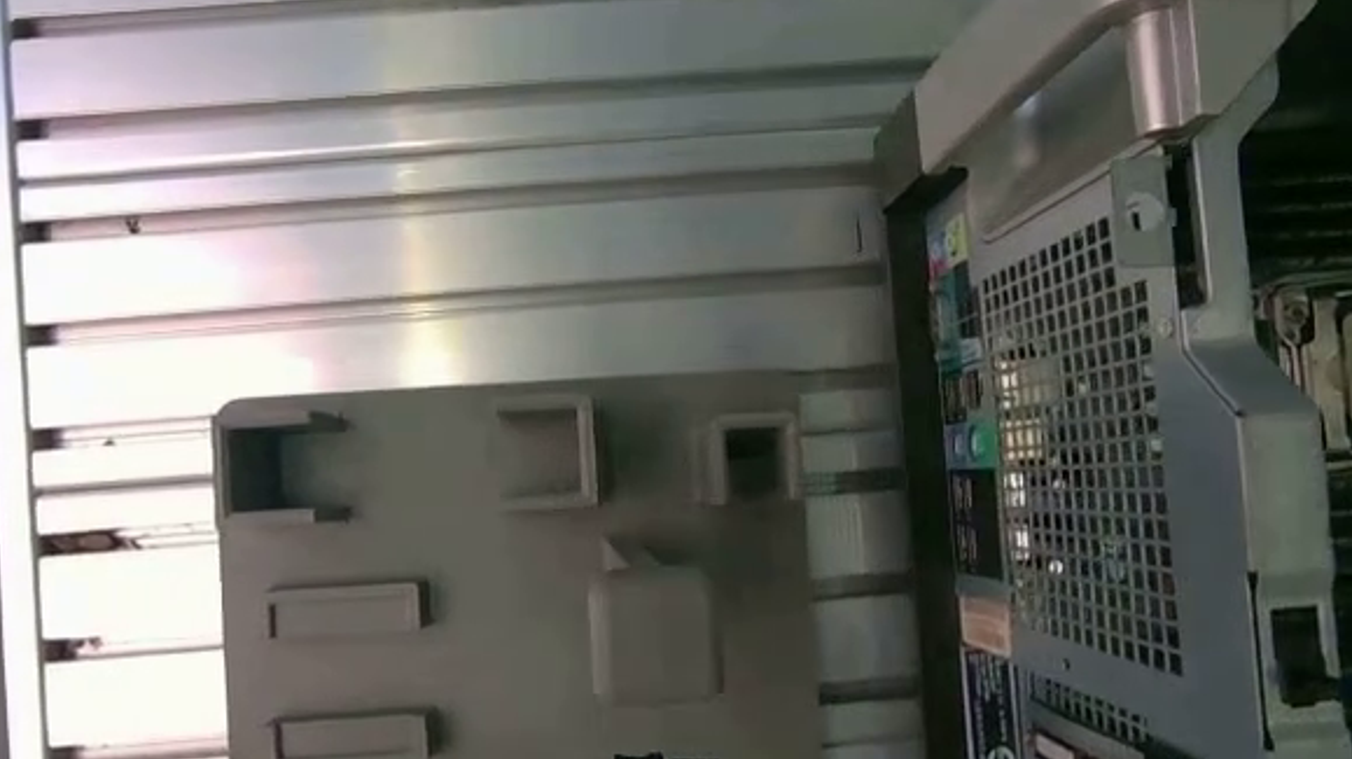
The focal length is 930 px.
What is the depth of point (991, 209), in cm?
28.6
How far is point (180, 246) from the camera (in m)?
0.349
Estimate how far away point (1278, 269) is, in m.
0.340
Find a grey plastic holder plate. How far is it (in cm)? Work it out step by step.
Location: (526, 596)
Endpoints: (227, 675), (814, 637)
Size in the image = √((814 - 227)² + (675 - 637)²) = 588 px
Physical size ≈ 21.6 cm
Distance from the camera = focal length × physical size / size in the image = 930 × 21.6 / 588 = 34.2 cm
